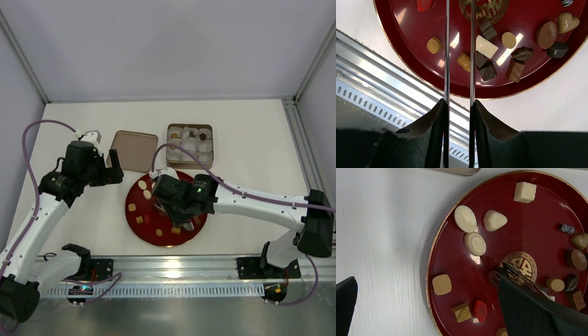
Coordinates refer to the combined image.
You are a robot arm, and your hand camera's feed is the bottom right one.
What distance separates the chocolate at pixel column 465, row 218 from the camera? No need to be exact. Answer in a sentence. Judging by eye, the chocolate at pixel column 465, row 218 is 0.31 metres from the camera.
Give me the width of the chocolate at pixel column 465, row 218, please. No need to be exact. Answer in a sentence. The chocolate at pixel column 465, row 218 is roughly 0.03 metres across.
